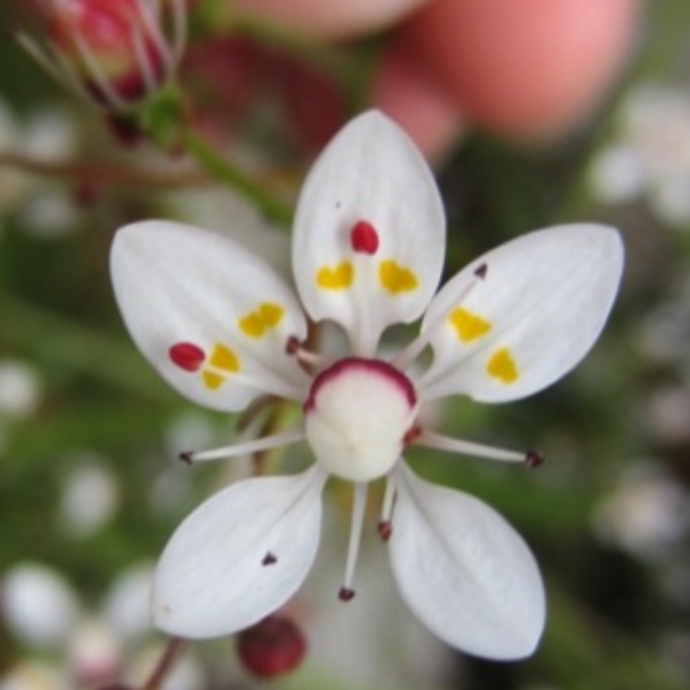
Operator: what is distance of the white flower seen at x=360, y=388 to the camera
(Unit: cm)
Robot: Approximately 5.1 cm.
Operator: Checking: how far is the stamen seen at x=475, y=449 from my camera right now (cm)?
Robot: Depth: 5.1 cm.
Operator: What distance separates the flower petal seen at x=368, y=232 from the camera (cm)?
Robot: Somewhere near 5.0 cm.
